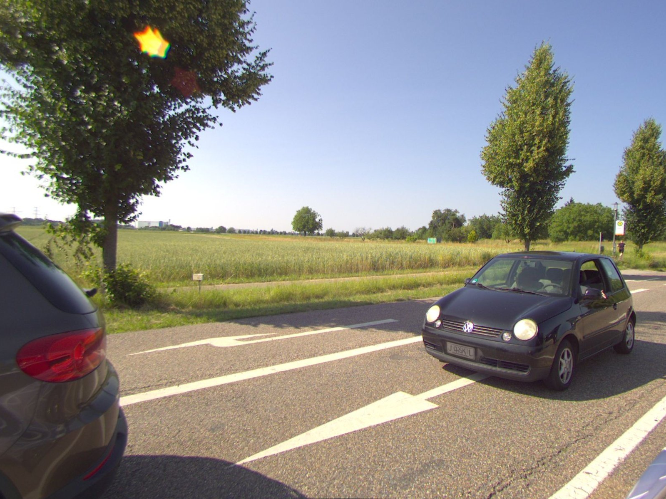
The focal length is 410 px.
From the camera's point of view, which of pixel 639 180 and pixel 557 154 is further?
pixel 639 180

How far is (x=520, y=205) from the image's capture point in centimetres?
2047

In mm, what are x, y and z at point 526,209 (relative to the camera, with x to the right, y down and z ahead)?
(9664, -1917, 20299)

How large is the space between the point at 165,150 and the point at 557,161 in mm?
17775

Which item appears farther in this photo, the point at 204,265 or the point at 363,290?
the point at 204,265

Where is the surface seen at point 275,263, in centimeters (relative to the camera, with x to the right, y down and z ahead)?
(-248, 58, 1795)

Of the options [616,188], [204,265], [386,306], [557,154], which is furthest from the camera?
[616,188]

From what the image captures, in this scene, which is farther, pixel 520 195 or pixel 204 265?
pixel 520 195

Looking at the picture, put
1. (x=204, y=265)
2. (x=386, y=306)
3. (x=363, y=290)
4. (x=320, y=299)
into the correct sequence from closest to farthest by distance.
(x=386, y=306) < (x=320, y=299) < (x=363, y=290) < (x=204, y=265)

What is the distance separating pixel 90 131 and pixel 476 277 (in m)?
7.34

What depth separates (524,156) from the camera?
19.4 metres

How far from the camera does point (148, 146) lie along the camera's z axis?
30.1ft

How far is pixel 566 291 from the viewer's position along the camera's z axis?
487 centimetres

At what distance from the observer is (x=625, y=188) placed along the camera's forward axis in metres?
32.2

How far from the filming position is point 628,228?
33.7 m

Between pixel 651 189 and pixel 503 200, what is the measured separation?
64.0 feet

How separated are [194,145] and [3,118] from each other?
11.7 ft

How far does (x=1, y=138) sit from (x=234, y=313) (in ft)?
17.7

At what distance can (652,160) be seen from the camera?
31.1 metres

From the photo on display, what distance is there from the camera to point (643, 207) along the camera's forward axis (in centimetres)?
3244

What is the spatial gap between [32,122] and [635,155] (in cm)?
3953

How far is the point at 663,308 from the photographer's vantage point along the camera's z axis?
32.2ft

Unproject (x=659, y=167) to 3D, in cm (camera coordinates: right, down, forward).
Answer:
(2567, -620, 3169)
